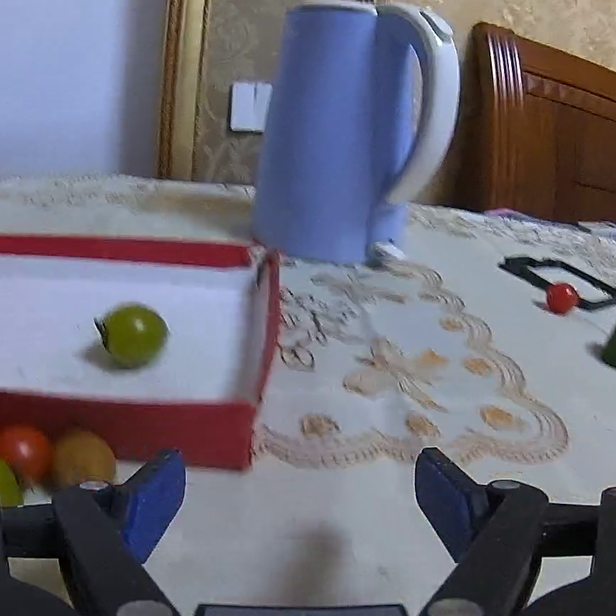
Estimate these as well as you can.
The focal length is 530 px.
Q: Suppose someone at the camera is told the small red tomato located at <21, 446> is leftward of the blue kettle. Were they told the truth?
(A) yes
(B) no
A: (A) yes
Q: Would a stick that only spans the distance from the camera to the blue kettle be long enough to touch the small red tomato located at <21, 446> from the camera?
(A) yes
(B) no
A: (A) yes
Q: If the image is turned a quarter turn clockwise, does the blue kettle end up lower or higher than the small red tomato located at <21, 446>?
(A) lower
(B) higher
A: (A) lower
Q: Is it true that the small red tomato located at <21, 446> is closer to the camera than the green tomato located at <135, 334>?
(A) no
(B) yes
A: (B) yes
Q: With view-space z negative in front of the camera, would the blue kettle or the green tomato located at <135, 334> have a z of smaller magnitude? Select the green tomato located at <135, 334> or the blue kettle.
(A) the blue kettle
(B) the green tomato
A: (B) the green tomato
